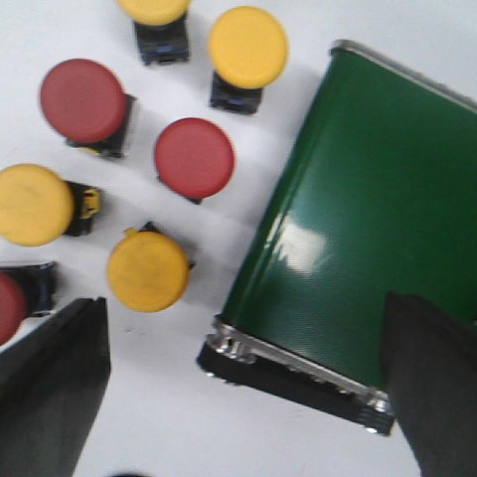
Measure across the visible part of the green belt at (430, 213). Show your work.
Real span ≈ 15.1 cm
Opposite edges: (359, 382), (476, 106)
Span in the image = √((476 - 359)² + (382 - 106)²) = 300 px
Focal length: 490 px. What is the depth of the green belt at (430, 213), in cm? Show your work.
Distance = focal length · real span / span in the image = 490 · 15.1 / 300 = 24.7 cm
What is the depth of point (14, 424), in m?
0.071
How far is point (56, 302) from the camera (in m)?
0.297
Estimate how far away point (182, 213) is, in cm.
30.1
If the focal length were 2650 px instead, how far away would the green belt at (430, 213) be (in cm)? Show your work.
Distance = focal length · real span / span in the image = 2650 · 15.1 / 300 = 133.4 cm
